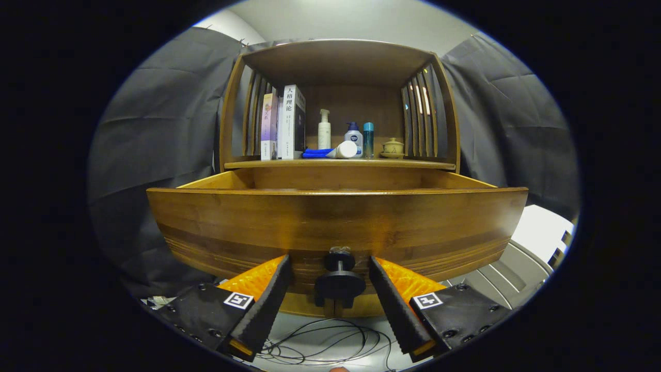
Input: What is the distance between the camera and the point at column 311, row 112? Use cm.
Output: 59.8 centimeters
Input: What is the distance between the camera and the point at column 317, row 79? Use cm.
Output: 50.4 centimeters
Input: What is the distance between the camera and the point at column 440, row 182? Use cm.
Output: 31.7 centimeters
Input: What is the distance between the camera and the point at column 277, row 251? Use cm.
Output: 14.3 centimeters
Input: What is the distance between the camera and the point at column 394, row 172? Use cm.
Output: 39.9 centimeters
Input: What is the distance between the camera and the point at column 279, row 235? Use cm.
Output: 13.9 centimeters
